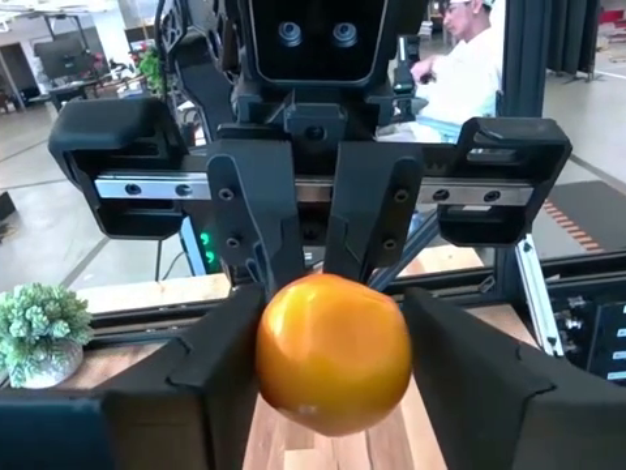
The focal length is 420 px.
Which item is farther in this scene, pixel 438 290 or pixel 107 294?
pixel 107 294

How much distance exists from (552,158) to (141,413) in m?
0.168

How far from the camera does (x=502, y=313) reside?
60.5 centimetres

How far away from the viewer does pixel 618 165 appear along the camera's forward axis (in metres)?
3.331

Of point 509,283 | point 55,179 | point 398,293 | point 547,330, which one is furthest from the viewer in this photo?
point 55,179

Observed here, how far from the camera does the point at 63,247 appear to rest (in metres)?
3.369

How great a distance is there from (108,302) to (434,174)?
2.494 feet

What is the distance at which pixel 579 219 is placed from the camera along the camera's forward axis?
276.2 cm

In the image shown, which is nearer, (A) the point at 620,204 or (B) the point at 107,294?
(B) the point at 107,294

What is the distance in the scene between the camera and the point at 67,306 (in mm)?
572

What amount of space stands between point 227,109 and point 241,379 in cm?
46.6

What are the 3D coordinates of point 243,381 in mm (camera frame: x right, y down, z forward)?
(-14, 29, 82)

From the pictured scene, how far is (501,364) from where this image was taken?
67 millimetres

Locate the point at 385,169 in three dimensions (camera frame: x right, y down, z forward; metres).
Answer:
(0.024, -0.022, 0.142)

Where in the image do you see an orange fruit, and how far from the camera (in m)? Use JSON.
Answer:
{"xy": [333, 353], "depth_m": 0.078}

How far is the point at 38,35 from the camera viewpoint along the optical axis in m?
4.969

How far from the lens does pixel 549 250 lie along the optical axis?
250.3cm

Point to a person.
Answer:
(471, 65)

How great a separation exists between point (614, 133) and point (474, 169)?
4.700 meters
